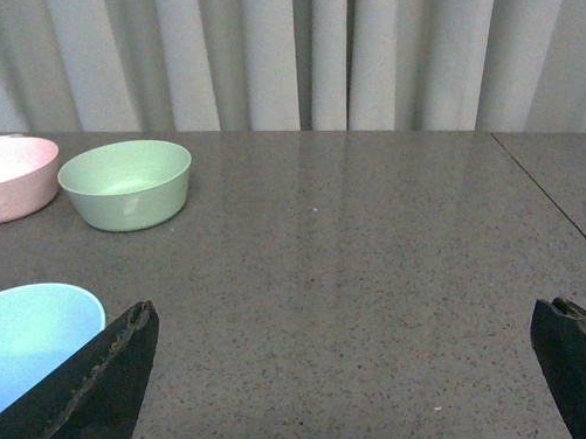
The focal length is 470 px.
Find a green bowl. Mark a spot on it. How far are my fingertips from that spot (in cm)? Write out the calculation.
Where the fingertips would meet: at (330, 310), depth ~ 10.0 cm
Green bowl: at (112, 197), depth ~ 38.3 cm
Ahead = object depth - fingertip depth = 38.3 - 10.0 = 28.3 cm
Right of the fingertips ~ -15.7 cm
Down from the fingertips ~ -3.0 cm
Straight-line distance = sqrt(ahead**2 + right**2 + down**2) = sqrt(28.3**2 + (-15.7)**2 + (-3.0)**2) = 32.5 cm
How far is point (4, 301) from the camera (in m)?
0.223
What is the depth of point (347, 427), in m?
0.248
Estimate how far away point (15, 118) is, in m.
0.645
